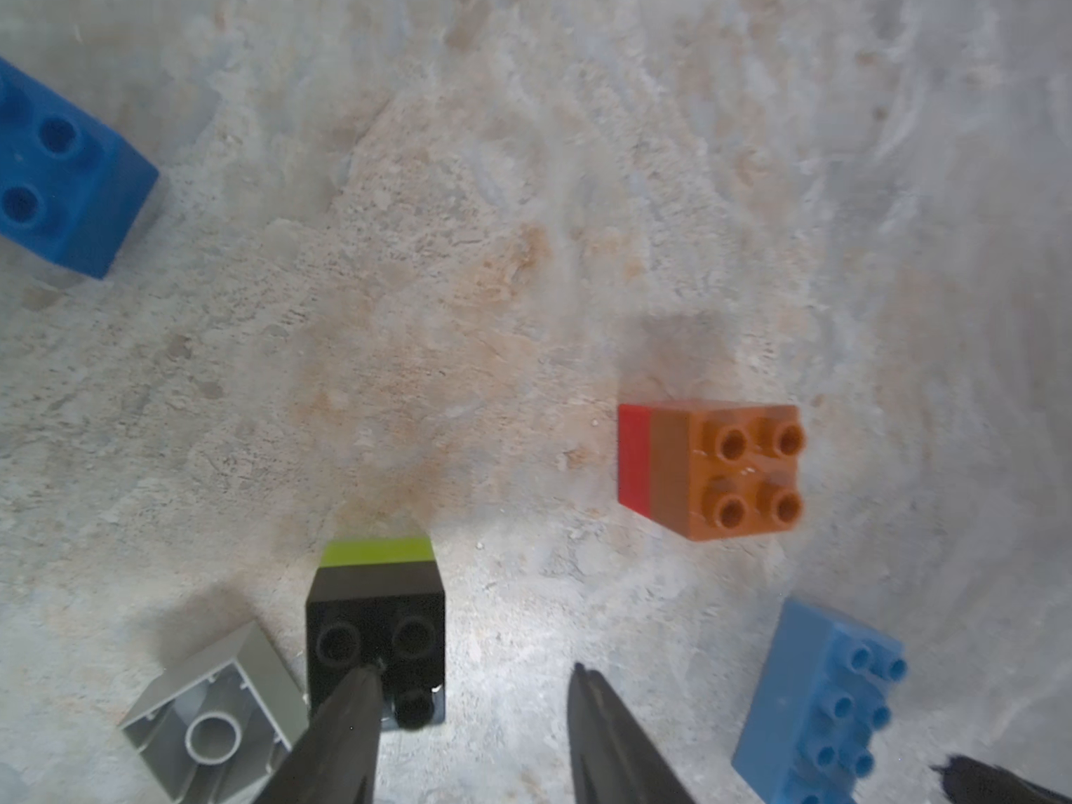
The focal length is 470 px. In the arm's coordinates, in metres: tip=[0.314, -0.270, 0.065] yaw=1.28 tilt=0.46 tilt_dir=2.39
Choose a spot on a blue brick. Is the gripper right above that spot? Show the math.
Blue brick: pixel (20, 161)
Going straight down, the gripper lands at: (442, 589)
Error right in the image ~ -0.091 m
Error up in the image ~ 0.102 m
Image right, in the arm's axes = (cos(yaw), sin(yaw)) = (cos(1.28), sin(1.28)) = (0.287, 0.958)
Image up, in the arm's axes = (-sin(yaw), cos(yaw)) = (-0.958, 0.287)
Move = error right * image right + error up * image up = -0.091 * (0.287, 0.958) + 0.102 * (-0.958, 0.287) = (-0.124, -0.058) m
New position = tip + move = (0.314, -0.270) + (-0.124, -0.058) = (0.190, -0.328) m
Distance to move = sqrt((-0.124)**2 + (-0.058)**2) = 0.137 m
Lined up (within 0.02 m)? 0.137 >= 0.02, so no
